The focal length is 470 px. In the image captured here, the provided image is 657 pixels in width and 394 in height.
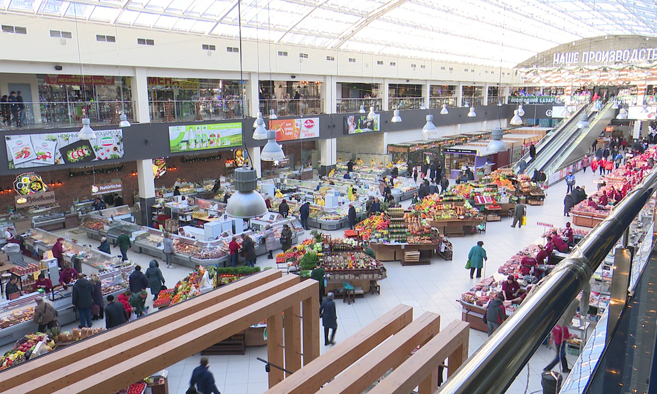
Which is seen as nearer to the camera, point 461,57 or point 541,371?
point 541,371

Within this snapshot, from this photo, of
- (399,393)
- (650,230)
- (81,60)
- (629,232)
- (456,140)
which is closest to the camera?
(629,232)

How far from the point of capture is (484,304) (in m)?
9.20

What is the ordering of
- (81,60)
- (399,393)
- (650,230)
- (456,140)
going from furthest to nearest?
(456,140) → (81,60) → (399,393) → (650,230)

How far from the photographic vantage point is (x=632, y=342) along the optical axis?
141 centimetres

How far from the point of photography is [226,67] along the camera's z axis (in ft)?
64.6

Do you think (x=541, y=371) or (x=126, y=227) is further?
(x=126, y=227)

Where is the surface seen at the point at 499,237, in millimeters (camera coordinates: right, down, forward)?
(5505, 1299, 15242)

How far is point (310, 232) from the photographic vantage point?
16516 mm

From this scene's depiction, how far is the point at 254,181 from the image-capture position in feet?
17.5

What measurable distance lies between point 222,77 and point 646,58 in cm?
2887

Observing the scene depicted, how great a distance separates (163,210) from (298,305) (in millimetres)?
15368

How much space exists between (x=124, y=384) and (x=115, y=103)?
51.2 ft

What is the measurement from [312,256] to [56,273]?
251 inches

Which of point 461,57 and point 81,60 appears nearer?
point 81,60

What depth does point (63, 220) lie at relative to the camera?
1716cm

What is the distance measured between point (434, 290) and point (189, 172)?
50.0 ft

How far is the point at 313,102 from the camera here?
23.8m

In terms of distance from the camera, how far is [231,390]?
24.2ft

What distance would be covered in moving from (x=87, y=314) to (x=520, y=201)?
15.5 meters

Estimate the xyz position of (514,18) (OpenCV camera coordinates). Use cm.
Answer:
(1123, -1077, 2844)

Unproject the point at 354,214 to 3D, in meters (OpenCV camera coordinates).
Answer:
(0.89, 0.59, 16.20)

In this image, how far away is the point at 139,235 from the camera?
14859 mm
